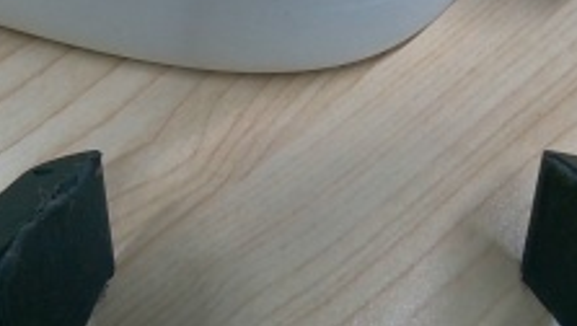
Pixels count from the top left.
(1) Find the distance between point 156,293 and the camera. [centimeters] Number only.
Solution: 10.0
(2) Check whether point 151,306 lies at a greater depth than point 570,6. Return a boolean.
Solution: False
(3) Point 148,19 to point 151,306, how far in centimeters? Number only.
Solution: 5.4
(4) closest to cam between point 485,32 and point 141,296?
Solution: point 141,296
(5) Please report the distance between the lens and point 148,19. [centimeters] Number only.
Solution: 10.8
